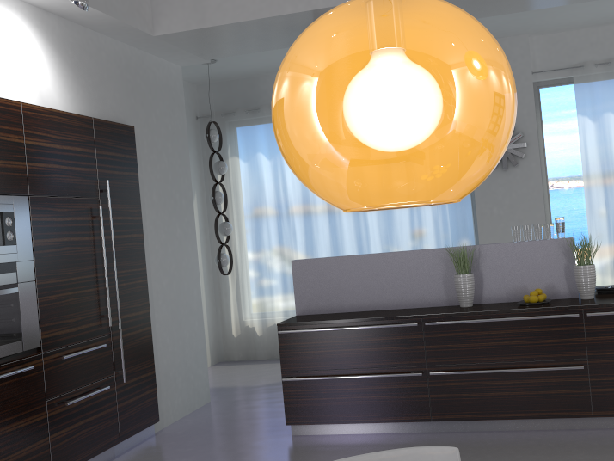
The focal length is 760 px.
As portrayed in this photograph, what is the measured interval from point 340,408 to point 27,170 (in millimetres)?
2714

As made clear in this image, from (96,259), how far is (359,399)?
2.15 meters

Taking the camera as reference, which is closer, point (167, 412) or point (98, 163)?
point (98, 163)

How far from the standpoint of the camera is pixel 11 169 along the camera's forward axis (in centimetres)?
479

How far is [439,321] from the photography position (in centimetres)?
538

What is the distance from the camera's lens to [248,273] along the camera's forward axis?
31.1 ft

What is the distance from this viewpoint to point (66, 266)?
524cm

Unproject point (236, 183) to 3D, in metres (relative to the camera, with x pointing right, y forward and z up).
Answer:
(-0.87, 9.51, 0.58)

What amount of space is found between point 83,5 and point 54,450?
9.16 ft

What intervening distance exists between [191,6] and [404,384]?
3373 millimetres

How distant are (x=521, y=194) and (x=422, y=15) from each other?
306 inches

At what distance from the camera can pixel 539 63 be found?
8.46 metres

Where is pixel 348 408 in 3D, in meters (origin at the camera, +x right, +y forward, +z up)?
(0.31, 5.59, -1.30)

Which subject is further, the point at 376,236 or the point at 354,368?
the point at 376,236

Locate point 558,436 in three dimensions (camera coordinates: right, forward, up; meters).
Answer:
(1.69, 5.05, -1.38)

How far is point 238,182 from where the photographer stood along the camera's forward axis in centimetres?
951

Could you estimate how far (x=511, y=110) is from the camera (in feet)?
3.37

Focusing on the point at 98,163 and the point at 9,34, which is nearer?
the point at 9,34

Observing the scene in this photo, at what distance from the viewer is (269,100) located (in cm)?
941

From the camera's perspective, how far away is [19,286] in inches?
188

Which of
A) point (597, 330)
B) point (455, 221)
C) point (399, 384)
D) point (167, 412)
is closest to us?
point (597, 330)

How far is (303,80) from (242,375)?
7798 mm

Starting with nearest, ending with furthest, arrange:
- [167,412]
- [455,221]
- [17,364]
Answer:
[17,364] < [167,412] < [455,221]
